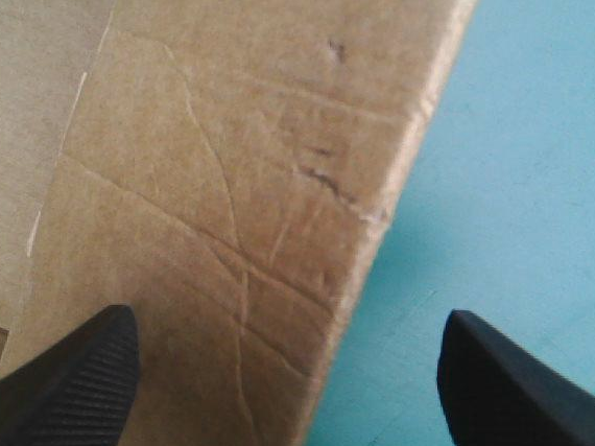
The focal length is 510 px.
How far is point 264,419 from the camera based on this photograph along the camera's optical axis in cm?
10.5

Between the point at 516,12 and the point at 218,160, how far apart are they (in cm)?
13.3

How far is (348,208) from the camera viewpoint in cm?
9.6

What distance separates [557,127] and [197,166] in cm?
13.8

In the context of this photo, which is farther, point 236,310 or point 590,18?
point 590,18

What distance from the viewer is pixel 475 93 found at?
0.625ft

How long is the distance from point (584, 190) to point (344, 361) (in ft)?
0.362

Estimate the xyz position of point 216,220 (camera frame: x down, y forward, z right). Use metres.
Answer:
(0.000, 0.116, -0.018)

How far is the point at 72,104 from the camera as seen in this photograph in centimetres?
20.3

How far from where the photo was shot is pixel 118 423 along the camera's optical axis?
0.111 meters

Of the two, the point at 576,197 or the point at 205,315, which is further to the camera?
the point at 576,197

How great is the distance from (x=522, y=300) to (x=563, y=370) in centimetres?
3.1

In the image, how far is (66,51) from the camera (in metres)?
0.200

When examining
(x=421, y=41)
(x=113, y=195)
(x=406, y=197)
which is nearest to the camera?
(x=421, y=41)

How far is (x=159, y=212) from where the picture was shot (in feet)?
0.421

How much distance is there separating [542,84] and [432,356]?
0.360 feet

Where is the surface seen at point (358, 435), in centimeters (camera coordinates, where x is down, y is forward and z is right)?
(8.6, 21.4, 2.5)

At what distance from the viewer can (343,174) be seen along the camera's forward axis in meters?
0.097

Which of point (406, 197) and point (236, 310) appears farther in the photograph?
point (406, 197)

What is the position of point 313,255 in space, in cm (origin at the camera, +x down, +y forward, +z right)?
(0.6, 10.0, 0.3)

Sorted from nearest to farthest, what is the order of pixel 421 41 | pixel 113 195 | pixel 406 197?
pixel 421 41 < pixel 113 195 < pixel 406 197

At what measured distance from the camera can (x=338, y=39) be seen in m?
0.101

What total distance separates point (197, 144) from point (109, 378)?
2.16 inches
